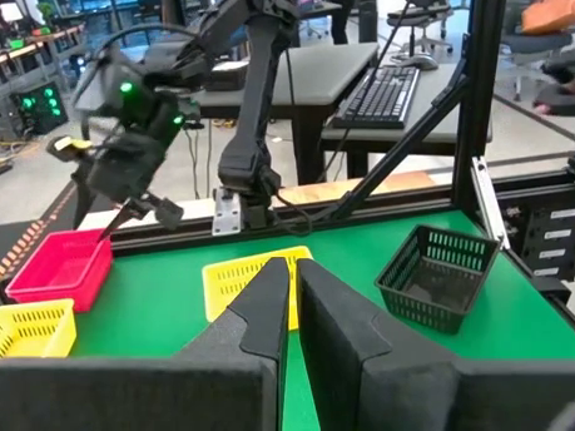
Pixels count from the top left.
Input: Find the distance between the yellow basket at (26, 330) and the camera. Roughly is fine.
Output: 57 centimetres.
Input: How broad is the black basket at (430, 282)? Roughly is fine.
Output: 12 centimetres.
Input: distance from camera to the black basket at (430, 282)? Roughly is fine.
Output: 57 centimetres.
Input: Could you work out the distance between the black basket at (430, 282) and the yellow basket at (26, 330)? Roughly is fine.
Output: 57 centimetres.
